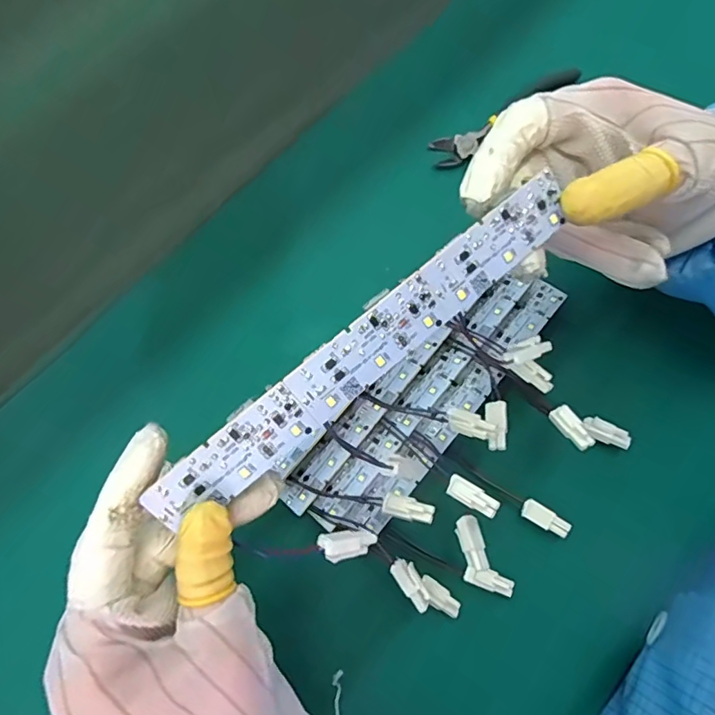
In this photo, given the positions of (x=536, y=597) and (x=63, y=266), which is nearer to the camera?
(x=536, y=597)

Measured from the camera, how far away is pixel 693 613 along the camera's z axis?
9.35 inches

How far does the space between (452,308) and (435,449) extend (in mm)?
117

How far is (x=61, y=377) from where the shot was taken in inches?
12.36

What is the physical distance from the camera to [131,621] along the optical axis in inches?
6.63

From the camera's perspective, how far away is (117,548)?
17.1 cm

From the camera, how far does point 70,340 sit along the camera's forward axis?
0.324m

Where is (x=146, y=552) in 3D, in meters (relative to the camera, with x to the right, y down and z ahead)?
(-0.076, 0.070, 0.186)

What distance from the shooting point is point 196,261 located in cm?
35.6

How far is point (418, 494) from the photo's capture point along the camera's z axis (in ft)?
0.939

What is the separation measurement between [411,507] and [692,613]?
13.7 cm

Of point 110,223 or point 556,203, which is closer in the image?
point 556,203

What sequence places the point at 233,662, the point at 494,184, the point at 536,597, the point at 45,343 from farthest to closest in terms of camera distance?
1. the point at 45,343
2. the point at 536,597
3. the point at 494,184
4. the point at 233,662

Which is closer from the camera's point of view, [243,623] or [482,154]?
[243,623]

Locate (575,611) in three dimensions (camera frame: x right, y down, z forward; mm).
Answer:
(120, 140, 284)

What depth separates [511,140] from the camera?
0.658 ft

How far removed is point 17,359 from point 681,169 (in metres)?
0.354

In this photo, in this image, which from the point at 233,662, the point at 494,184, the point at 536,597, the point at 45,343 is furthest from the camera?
the point at 45,343

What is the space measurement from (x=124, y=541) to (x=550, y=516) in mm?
220

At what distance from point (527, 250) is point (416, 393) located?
12.4 cm

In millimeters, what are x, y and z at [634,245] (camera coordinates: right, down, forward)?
(118, -48, 220)

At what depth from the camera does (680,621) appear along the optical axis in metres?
0.243
